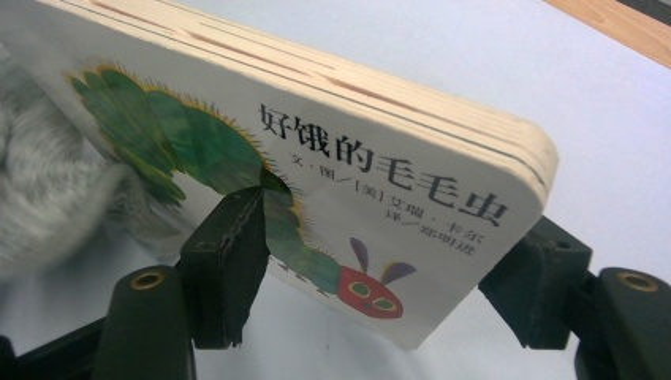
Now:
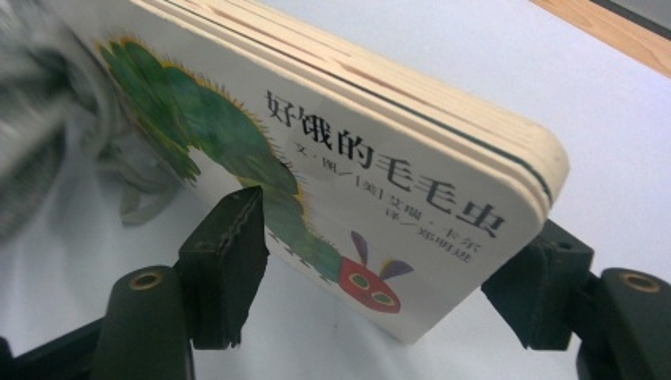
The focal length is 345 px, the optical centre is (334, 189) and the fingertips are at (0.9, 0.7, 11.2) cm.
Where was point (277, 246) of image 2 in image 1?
[271, 263]
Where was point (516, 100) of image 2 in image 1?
[519, 103]
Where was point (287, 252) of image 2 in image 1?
[281, 268]
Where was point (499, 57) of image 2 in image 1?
[502, 58]
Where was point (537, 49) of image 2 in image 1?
[543, 49]
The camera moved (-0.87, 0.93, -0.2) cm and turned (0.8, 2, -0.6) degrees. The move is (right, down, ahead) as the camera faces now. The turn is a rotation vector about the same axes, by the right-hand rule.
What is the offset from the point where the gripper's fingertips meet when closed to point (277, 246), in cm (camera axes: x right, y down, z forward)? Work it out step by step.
In image 1: (271, 263)
Lens distortion: small
Without the rotation = (271, 263) rotated by (-0.8, -2, 0.6) degrees = (257, 268)
Parallax in y = 268 - 246 = 22 px
Pixels from centre = 268 - 189 = 79 px
Depth = (focal length * move down - pixels from centre * move ahead) / parallax = (345 * 0.93 - 79 * (-0.2)) / 22 = (320.85 - (-15.8)) / 22 = 336.65 / 22 = 15.3 cm
Right of the camera = (x - centre x) * depth / focal length = (277 - 334) * 15.3 / 345 = -2.5 cm
Down from the camera = (y - centre y) * depth / focal length = (246 - 189) * 15.3 / 345 = 2.5 cm
Offset = (right, down, depth) - fingertips = (-2.5, 2.5, 15.3) - (0.9, 0.7, 11.2) = (-3.4, 1.8, 4.1) cm
If I closed now, would that point be between the fingertips? no
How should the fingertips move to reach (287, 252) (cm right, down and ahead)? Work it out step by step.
In image 1: (281, 268)
Lens distortion: small
Without the rotation = (281, 268) rotated by (-0.8, -2, 0.6) degrees = (268, 273)
Parallax in y = 273 - 252 = 21 px
Pixels from centre = 273 - 189 = 84 px
Depth = (focal length * move down - pixels from centre * move ahead) / parallax = (345 * 0.93 - 84 * (-0.2)) / 21 = (320.85 - (-16.8)) / 21 = 337.65 / 21 = 16.1 cm
Right of the camera = (x - centre x) * depth / focal length = (287 - 334) * 16.1 / 345 = -2.2 cm
Down from the camera = (y - centre y) * depth / focal length = (252 - 189) * 16.1 / 345 = 2.9 cm
Offset = (right, down, depth) - fingertips = (-2.2, 2.9, 16.1) - (0.9, 0.7, 11.2) = (-3.1, 2.2, 4.9) cm
If I closed now, would that point be between the fingertips? no
